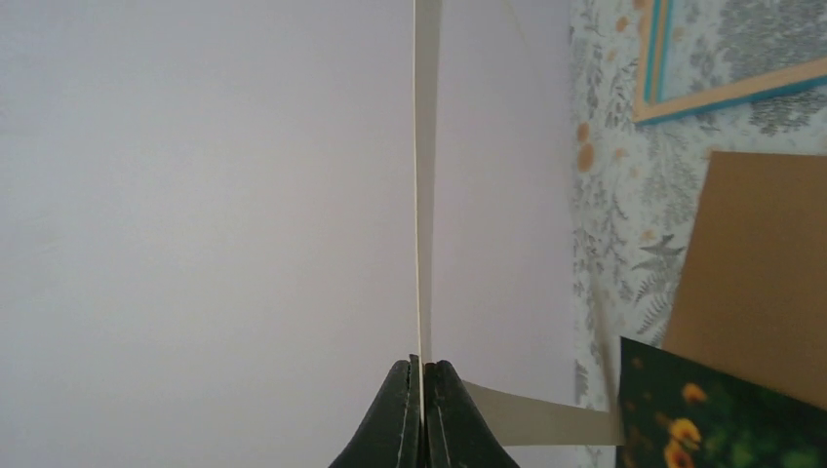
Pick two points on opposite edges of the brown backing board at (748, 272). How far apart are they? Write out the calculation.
True size: about 18.9 cm
Endpoints: (744, 378), (753, 154)
Size in pixels = sqrt((753 - 744)^2 + (378 - 154)^2) = 224 px
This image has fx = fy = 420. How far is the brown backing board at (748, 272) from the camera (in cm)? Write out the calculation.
Distance from the camera = focal length * true size / size in pixels = 420 * 18.9 / 224 = 35.4 cm
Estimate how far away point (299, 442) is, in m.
0.49
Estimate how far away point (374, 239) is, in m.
0.54
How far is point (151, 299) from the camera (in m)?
0.47
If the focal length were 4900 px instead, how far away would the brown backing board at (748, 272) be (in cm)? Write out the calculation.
Distance from the camera = focal length * true size / size in pixels = 4900 * 18.9 / 224 = 413.4 cm
